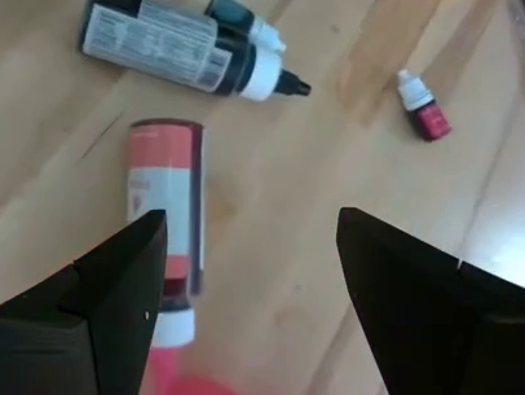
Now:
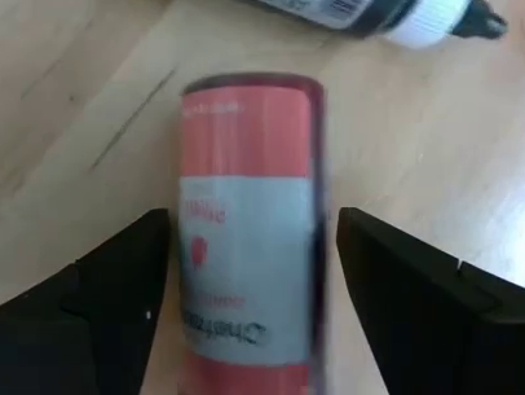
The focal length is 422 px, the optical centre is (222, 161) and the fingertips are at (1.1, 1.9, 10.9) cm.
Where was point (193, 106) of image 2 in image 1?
[136, 133]
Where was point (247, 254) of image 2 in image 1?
[156, 205]
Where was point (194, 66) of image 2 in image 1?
[131, 114]
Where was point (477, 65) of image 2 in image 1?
[307, 108]
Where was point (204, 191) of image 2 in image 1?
[140, 174]
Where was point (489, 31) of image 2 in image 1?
[300, 91]
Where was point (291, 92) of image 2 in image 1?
[183, 129]
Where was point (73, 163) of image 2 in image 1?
[64, 163]
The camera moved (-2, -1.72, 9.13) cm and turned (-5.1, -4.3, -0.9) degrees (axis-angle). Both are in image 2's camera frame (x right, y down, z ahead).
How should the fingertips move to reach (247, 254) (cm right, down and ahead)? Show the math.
Match in image 1: (156, 205)
Lens distortion: small
Corrected for the turn = (156, 205) rotated by (5.1, 4.3, 0.9) degrees = (188, 166)
Disparity in y = 166 - 254 = -88 px
Pixels from centre = 166 - 161 = 5 px
Depth = (focal length * move down - pixels from centre * move ahead) / disparity = (422 * (-1.72) - 5 * 9.13) / (-88) = (-725.84 - 45.65) / (-88) = -771.49 / (-88) = 8.8 cm
Right of the camera = (x - centre x) * depth / focal length = (247 - 222) * 8.8 / 422 = 0.5 cm
Down from the camera = (y - centre y) * depth / focal length = (254 - 161) * 8.8 / 422 = 1.9 cm
Offset = (right, down, depth) - fingertips = (0.5, 1.9, 8.8) - (1.1, 1.9, 10.9) = (-0.6, 0.0, -2.1) cm
Between the fingers? yes
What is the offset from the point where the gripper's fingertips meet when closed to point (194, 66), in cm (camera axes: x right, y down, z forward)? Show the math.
Match in image 1: (131, 114)
Lens distortion: small
Corrected for the turn = (131, 114) rotated by (5.1, 4.3, 0.9) degrees = (164, 75)
Disparity in x = 164 - 194 = -30 px
Pixels from centre = 164 - 222 = -58 px
Depth = (focal length * move right - pixels from centre * move ahead) / disparity = (422 * (-2) - (-58) * 9.13) / (-30) = (-844 - (-529.54)) / (-30) = -314.46 / (-30) = 10.5 cm
Right of the camera = (x - centre x) * depth / focal length = (194 - 222) * 10.5 / 422 = -0.7 cm
Down from the camera = (y - centre y) * depth / focal length = (66 - 161) * 10.5 / 422 = -2.4 cm
Offset = (right, down, depth) - fingertips = (-0.7, -2.4, 10.5) - (1.1, 1.9, 10.9) = (-1.8, -4.3, -0.4) cm
Between the fingers? no
